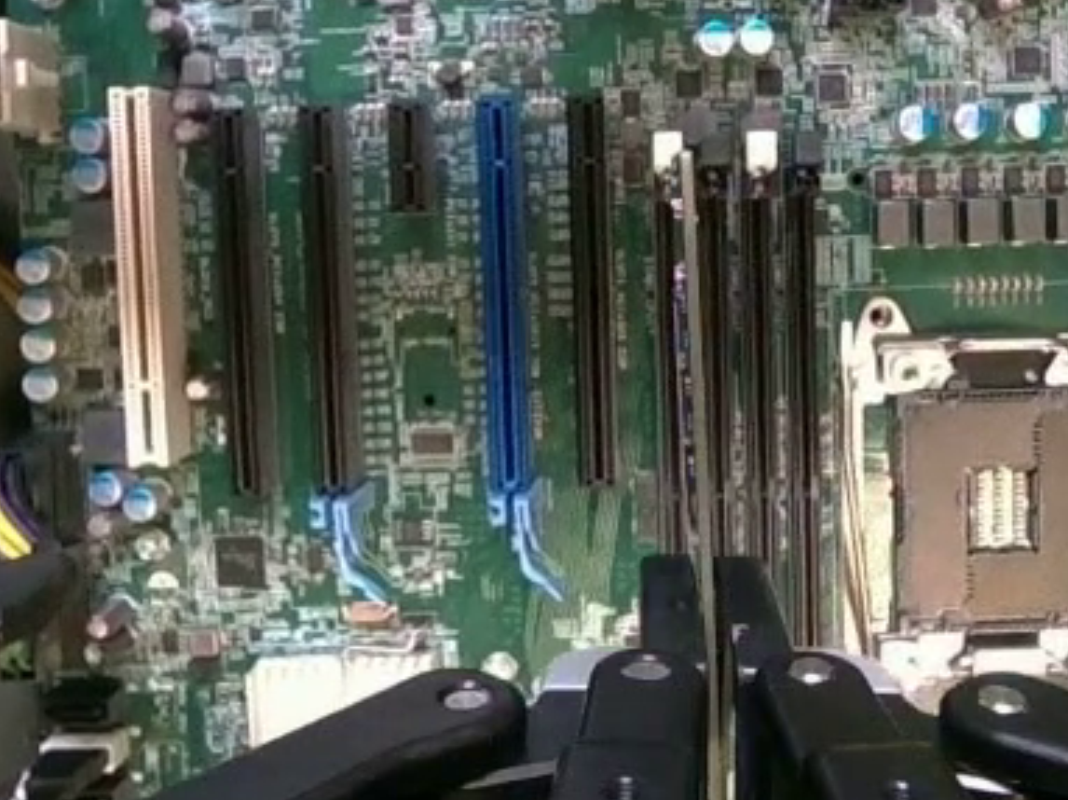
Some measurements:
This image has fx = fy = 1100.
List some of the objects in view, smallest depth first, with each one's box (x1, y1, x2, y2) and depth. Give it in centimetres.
1. white PCI slot: [106, 87, 193, 467], 24.5 cm
2. black RAM slot: [302, 106, 366, 492], 25.1 cm
3. black RAM slot: [568, 98, 618, 487], 25.2 cm
4. blue expansion slot: [475, 95, 562, 599], 25.2 cm
5. black RAM slot: [389, 101, 436, 213], 25.2 cm
6. black RAM slot: [212, 112, 280, 498], 25.3 cm
7. black RAM slot: [783, 165, 825, 646], 25.6 cm
8. black RAM slot: [738, 179, 780, 562], 25.7 cm
9. black RAM slot: [693, 162, 741, 554], 25.8 cm
10. black RAM slot: [651, 187, 688, 554], 26.1 cm

